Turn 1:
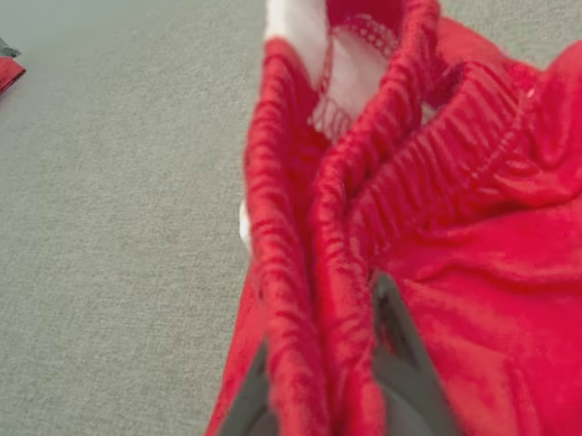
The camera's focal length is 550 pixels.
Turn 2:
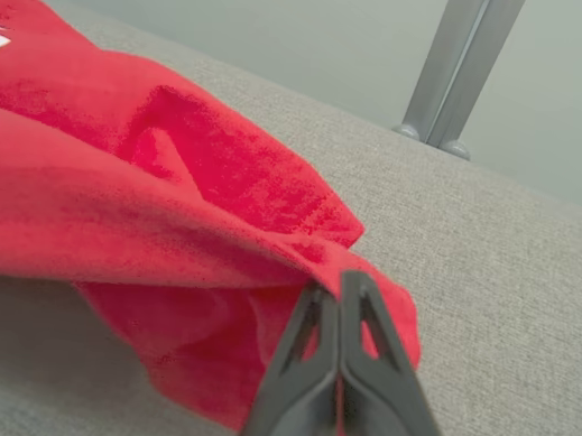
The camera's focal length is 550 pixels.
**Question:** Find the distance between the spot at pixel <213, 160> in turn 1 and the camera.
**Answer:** 28.1 cm

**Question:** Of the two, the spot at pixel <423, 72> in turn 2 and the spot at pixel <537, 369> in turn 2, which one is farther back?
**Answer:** The spot at pixel <423, 72> in turn 2

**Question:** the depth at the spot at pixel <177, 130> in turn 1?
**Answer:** 31.4 cm

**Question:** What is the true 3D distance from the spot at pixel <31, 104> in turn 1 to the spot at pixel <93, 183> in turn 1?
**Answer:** 16.9 cm

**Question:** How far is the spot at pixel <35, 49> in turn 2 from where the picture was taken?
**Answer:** 18.9 cm

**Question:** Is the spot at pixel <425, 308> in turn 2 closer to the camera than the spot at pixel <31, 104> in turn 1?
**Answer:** Yep

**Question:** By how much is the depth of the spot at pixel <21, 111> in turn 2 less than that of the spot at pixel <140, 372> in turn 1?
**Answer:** 5.2 cm

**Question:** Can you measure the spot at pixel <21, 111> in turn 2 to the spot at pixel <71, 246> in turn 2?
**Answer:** 6.6 cm

